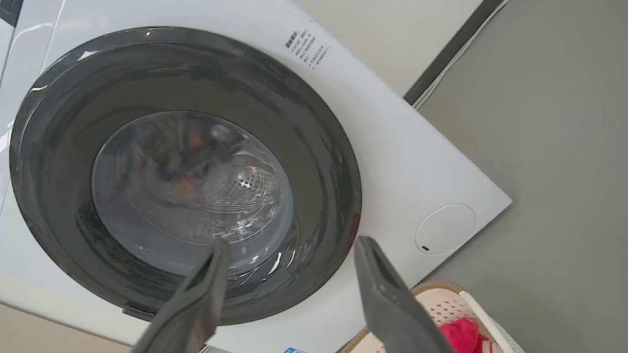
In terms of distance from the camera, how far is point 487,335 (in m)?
0.434

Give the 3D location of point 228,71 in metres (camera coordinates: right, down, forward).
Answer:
(-0.097, -0.118, 0.349)

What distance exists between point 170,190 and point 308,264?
0.256 metres

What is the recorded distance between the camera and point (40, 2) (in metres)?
0.326

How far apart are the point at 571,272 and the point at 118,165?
2.177 ft

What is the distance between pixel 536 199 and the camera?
0.542m

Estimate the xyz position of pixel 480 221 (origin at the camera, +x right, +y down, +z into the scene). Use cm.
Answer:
(29.1, 8.1, 56.1)

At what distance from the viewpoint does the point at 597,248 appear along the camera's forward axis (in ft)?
1.437

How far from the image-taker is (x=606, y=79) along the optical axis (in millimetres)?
556

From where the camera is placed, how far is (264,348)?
650 millimetres

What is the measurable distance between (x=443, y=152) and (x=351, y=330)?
1.393ft

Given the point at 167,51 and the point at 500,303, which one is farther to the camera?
the point at 500,303

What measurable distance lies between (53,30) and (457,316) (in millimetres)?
665

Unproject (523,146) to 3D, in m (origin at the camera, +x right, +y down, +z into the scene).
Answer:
(0.397, -0.056, 0.617)

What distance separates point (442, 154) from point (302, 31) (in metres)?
0.270

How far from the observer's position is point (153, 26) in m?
0.334

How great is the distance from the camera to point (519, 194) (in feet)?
1.875

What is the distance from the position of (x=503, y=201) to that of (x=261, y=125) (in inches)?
17.03

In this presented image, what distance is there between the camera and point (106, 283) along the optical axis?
0.474 metres

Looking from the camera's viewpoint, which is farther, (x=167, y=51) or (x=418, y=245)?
(x=418, y=245)
